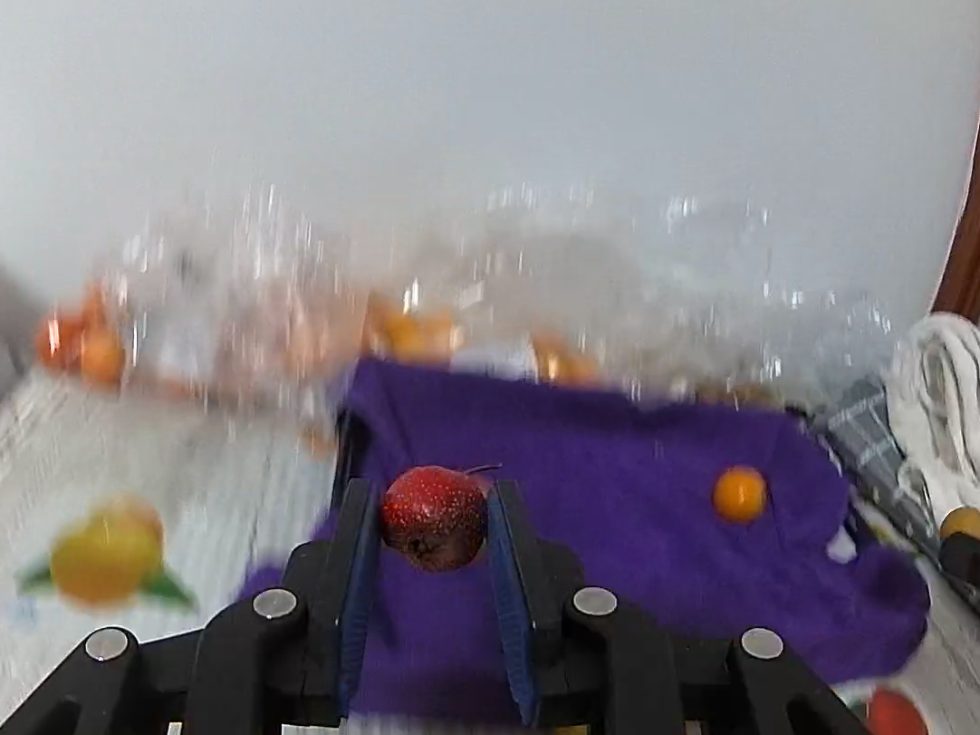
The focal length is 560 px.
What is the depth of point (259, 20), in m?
0.335
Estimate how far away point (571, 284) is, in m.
0.392
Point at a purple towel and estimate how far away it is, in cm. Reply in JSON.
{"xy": [622, 506], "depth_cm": 30.1}
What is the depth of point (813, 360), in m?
0.357
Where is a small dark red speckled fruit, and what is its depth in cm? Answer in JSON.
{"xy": [435, 517], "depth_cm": 11.2}
